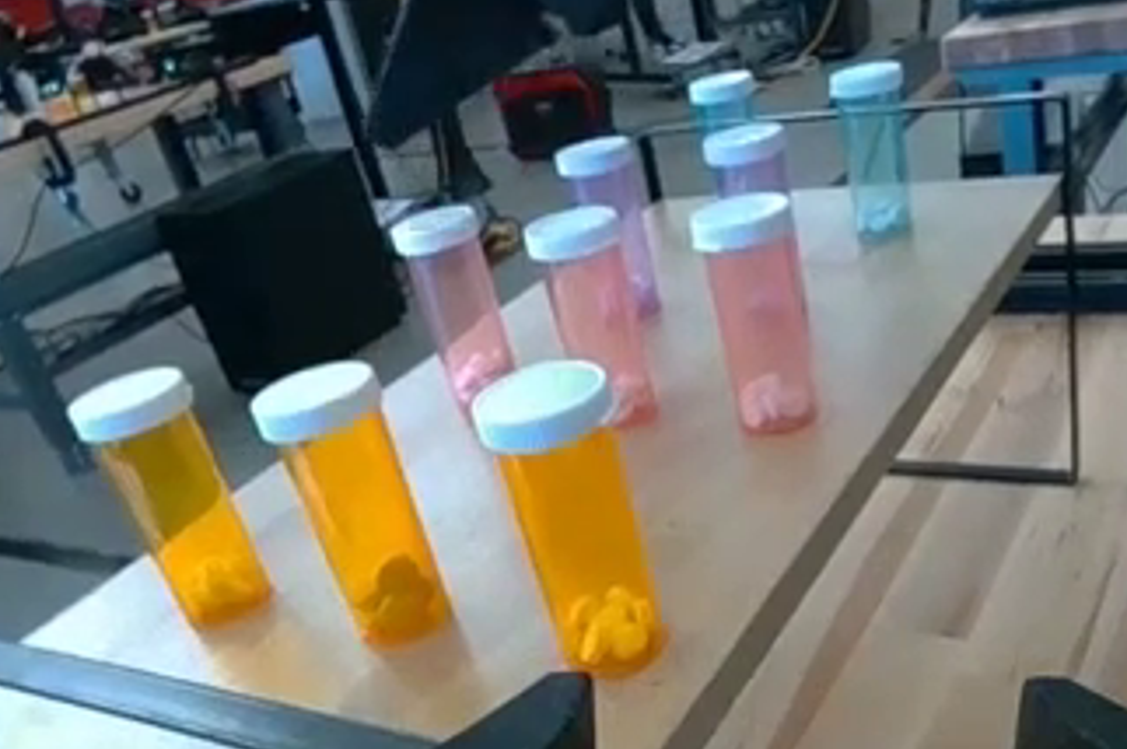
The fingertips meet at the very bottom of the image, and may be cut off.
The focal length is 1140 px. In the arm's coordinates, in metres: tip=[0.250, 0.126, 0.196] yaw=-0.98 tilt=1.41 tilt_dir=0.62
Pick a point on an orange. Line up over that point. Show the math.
Orange: pixel (572, 509)
Going straight down, the gripper lands: below the picture
Offset right in the picture ≈ -0.045 m
Offset up in the picture ≈ 0.107 m
Picture right, in the arm's axes = (cos(yaw), sin(yaw)) = (cos(-0.98), sin(-0.98)) = (0.557, -0.830)
Picture up, in the arm's axes = (-sin(yaw), cos(yaw)) = (0.830, 0.557)
Move = offset right · picture right + offset up · picture up = -0.045 · (0.557, -0.830) + 0.107 · (0.830, 0.557) = (0.064, 0.097) m
Goal = tip + move = (0.250, 0.126) + (0.064, 0.097) = (0.314, 0.223) m
Length of the move = √(0.064² + 0.097²) = 0.116 m
Lined up already (within 0.02 m)? 0.116 ≥ 0.02, so no
